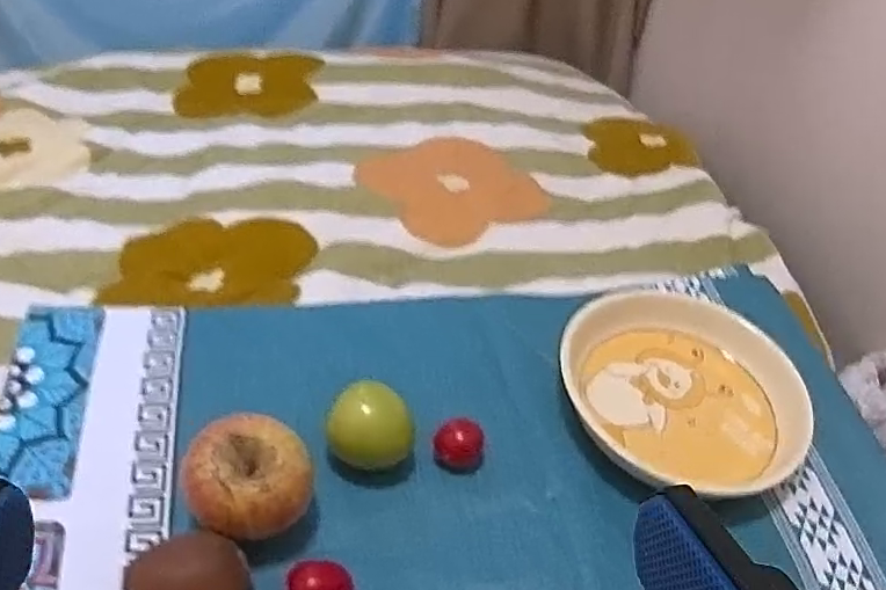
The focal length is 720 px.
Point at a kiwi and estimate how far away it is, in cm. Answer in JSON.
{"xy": [188, 575], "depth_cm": 33.3}
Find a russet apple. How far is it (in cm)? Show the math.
Position in the image: (247, 478)
Opposite edges: (181, 478), (313, 478)
Apparent size = 313 − 181 = 132 px
Actual size ≈ 7.0 cm
Distance from the camera = focal length × actual size / apparent size = 720 × 7.0 / 132 = 38.2 cm
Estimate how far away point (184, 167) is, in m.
1.068
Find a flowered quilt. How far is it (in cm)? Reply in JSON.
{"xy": [225, 176], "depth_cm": 104.2}
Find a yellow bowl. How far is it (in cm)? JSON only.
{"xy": [571, 371], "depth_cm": 46.4}
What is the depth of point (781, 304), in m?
0.562
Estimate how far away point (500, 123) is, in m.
1.206
